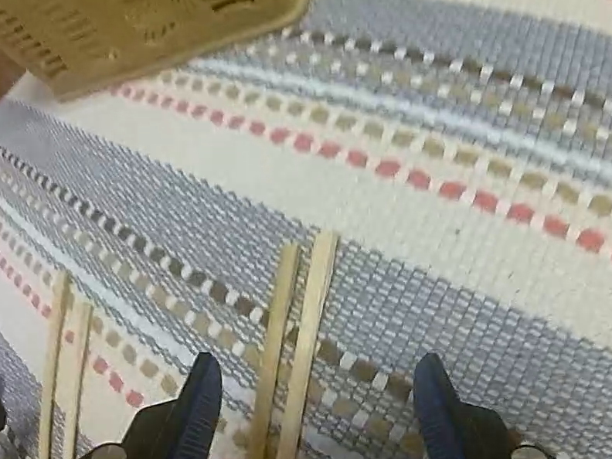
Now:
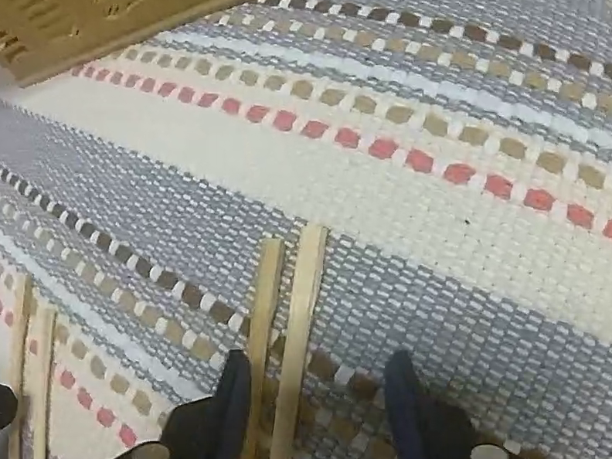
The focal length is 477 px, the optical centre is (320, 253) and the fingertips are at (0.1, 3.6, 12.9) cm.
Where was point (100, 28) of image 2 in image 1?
[138, 52]
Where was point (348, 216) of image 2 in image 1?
[355, 226]
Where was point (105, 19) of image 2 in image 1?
[143, 45]
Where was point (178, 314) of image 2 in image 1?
[205, 308]
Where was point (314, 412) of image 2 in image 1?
[321, 392]
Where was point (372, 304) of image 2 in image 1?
[373, 300]
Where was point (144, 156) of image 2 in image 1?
[178, 170]
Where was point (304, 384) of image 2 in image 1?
[314, 368]
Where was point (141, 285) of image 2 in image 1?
[173, 282]
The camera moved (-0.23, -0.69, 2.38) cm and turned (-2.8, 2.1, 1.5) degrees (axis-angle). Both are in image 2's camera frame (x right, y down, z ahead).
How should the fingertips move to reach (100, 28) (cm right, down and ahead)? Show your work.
In image 1: (138, 52)
Lens distortion: too large to triangulate
Depth by eye: about 20.1 cm
Right of the camera: about -11.0 cm
Down from the camera: about -11.2 cm
From the fingertips = (right, down, depth) - fingertips = (-11.0, -11.2, 20.1) - (0.1, 3.6, 12.9) = (-11.1, -14.8, 7.2) cm
Is that point where the fingertips would close? no
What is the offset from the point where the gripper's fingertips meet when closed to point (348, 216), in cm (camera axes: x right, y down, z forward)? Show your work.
In image 1: (355, 226)
Lens distortion: small
With the camera's turn undone = (355, 226) rotated by (2.8, -2.1, -1.5) degrees = (337, 202)
Parallax in y = 202 - 216 = -14 px
Pixels from centre = 202 - 253 = -51 px
Depth = (focal length * move down - pixels from centre * move ahead) / parallax = (477 * (-0.69) - (-51) * 2.38) / (-14) = (-329.13 - (-121.38)) / (-14) = -207.75 / (-14) = 14.8 cm
Right of the camera = (x - centre x) * depth / focal length = (348 - 320) * 14.8 / 477 = 0.9 cm
Down from the camera = (y - centre y) * depth / focal length = (216 - 253) * 14.8 / 477 = -1.1 cm
From the fingertips = (right, down, depth) - fingertips = (0.9, -1.1, 14.8) - (0.1, 3.6, 12.9) = (0.8, -4.7, 1.9) cm
Is that point where the fingertips would close? no
